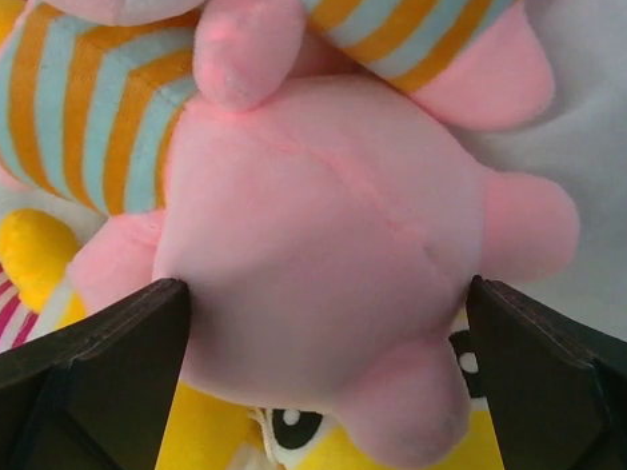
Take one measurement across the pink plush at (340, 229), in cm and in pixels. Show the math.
True size ≈ 9.5 cm
Opposite edges: (237, 401), (416, 105)
Apparent size = √((416 − 237)² + (401 − 105)²) = 346 px
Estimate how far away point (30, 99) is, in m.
0.153
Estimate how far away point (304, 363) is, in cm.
13.6
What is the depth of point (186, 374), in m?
0.145
